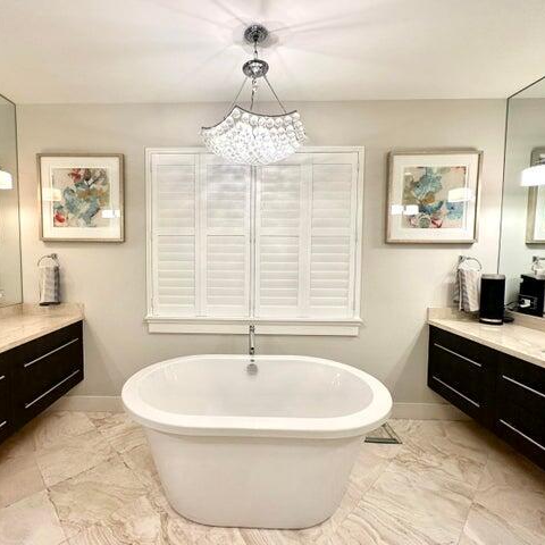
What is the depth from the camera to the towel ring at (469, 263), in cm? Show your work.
Edges: (457, 262), (482, 265)
True size across the line of sight ≈ 20.3 cm
Size in pixels = √((482 − 457)² + (265 − 262)²) = 25 px
Focal length ≈ 290 px
Depth = focal length × true size ÷ size in pixels = 290 × 20.3 ÷ 25 = 235.5 cm
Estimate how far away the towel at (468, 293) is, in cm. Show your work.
Edges: (469, 269), (466, 312)
True size across the line of sight ≈ 35.9 cm
Size in pixels = √((469 − 466)² + (312 − 269)²) = 43 px
Depth = focal length × true size ÷ size in pixels = 290 × 35.9 ÷ 43 = 242.1 cm
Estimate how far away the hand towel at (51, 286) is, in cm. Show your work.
Edges: (52, 261), (52, 304)
True size across the line of sight ≈ 37.1 cm
Size in pixels = 304 − 261 = 43 px
Depth = focal length × true size ÷ size in pixels = 290 × 37.1 ÷ 43 = 250.2 cm
